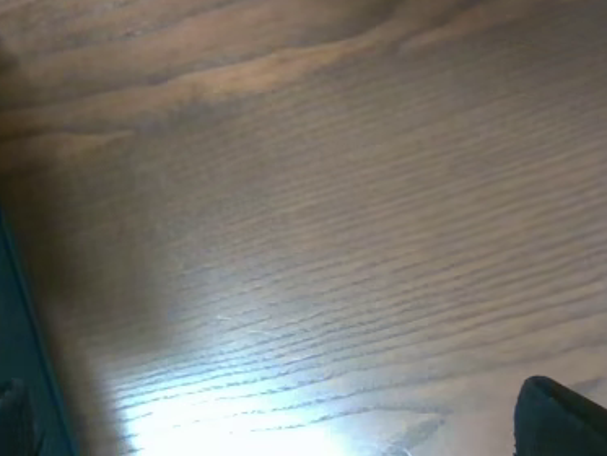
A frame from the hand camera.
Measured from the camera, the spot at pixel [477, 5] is 25.9cm away.
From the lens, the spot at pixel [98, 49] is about 26.1cm away.
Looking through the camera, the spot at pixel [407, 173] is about 26.4cm away.
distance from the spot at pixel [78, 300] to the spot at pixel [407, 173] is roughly 18.0cm
